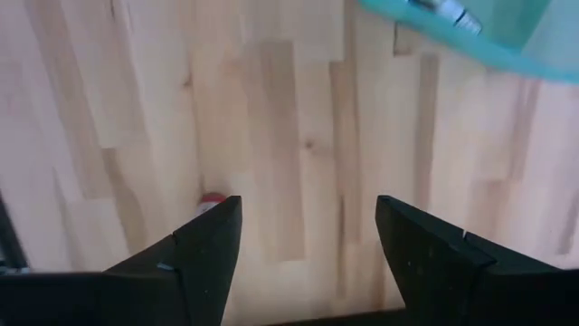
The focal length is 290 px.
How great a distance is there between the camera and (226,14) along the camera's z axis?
23.9 centimetres

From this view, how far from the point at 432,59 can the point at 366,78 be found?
6.2 centimetres

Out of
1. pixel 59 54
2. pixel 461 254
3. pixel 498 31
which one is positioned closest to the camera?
pixel 461 254

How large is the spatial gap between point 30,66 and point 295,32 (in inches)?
8.62

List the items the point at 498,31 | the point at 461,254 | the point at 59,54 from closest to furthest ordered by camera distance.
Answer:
the point at 461,254, the point at 59,54, the point at 498,31

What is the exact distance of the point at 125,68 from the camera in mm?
244

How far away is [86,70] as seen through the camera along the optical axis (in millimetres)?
242

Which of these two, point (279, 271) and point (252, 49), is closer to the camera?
point (252, 49)

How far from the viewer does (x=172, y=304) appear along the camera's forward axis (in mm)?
57

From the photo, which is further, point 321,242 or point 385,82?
point 321,242

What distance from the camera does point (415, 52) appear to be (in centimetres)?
26.0

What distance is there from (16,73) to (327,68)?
0.846 feet

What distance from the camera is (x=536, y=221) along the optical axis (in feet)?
1.053

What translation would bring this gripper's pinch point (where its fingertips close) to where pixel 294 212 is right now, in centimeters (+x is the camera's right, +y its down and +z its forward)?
(-0.5, 3.0, 18.6)

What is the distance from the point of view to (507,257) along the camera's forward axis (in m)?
0.065

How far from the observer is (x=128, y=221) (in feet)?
0.934

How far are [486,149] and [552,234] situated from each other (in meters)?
0.140

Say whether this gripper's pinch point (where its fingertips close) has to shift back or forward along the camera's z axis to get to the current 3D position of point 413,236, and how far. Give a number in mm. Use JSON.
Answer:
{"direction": "back", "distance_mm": 22}

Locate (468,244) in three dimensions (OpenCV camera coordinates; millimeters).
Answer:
(44, 20, 71)

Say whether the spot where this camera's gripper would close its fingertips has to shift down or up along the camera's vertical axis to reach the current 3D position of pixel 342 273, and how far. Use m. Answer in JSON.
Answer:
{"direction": "down", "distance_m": 0.102}

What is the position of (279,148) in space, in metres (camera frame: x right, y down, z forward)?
(-0.009, -0.014, 0.275)

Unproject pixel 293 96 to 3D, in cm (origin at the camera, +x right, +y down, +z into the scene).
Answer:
(0.4, -5.9, 26.3)

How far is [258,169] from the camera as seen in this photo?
28.0cm

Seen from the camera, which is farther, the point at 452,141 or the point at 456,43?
the point at 452,141

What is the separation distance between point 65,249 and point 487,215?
1.430 feet

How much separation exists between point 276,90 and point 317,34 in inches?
2.28

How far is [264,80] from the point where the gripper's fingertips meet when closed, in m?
0.176
